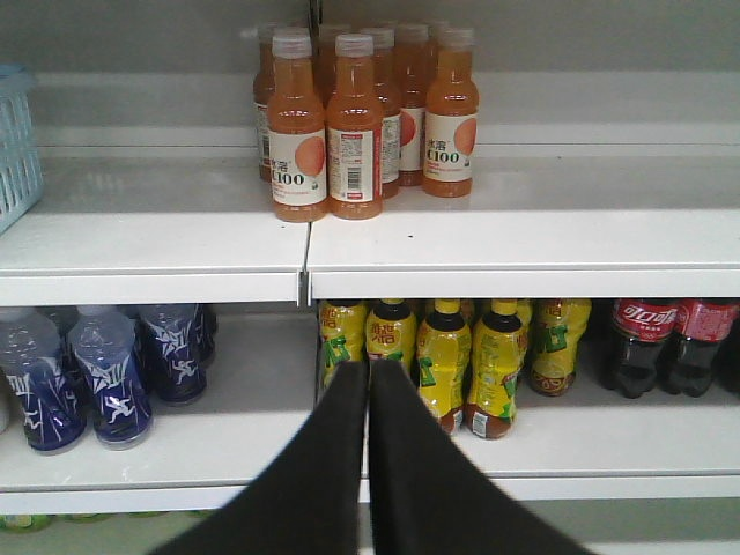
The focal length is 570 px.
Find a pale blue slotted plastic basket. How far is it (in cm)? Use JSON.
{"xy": [21, 182], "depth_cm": 64.5}
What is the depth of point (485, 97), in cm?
83.3
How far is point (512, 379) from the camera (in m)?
0.713
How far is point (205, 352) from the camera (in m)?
0.861
